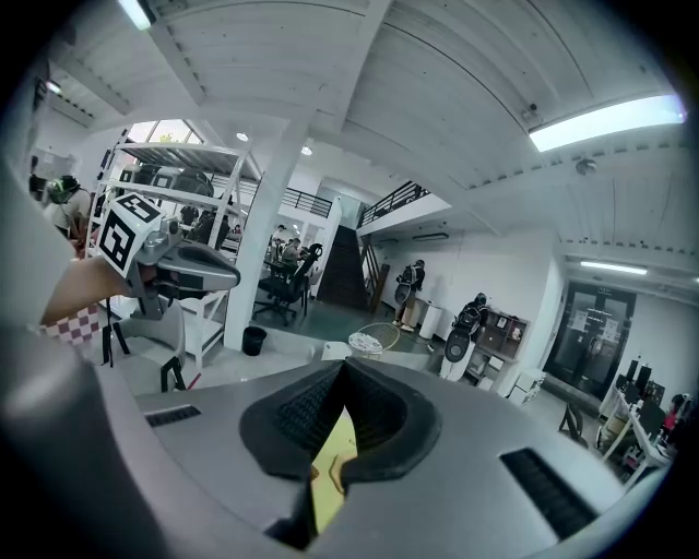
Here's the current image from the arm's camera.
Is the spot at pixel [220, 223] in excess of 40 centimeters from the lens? yes
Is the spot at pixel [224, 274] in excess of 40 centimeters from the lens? no
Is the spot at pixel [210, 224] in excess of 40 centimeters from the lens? yes
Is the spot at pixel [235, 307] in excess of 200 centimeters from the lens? no
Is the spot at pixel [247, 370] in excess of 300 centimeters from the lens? no
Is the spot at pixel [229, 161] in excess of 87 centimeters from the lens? yes
